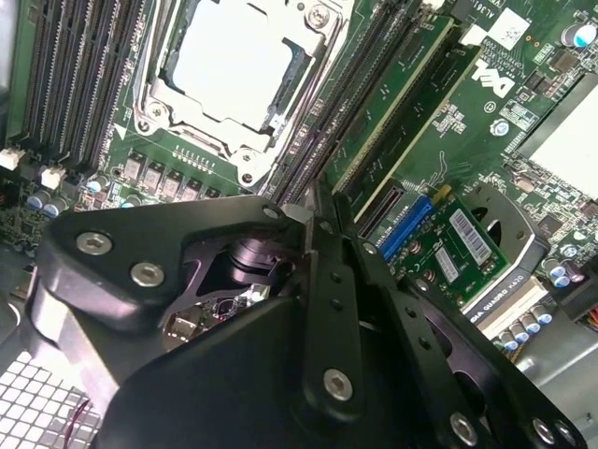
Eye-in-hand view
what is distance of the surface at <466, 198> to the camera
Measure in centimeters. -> 16.8
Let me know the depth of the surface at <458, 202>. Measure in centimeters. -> 16.7
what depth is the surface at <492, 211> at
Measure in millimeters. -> 149
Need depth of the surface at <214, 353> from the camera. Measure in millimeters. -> 68
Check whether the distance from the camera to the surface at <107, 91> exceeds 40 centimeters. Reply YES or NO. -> NO.
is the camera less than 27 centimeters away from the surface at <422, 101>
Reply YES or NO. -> YES.
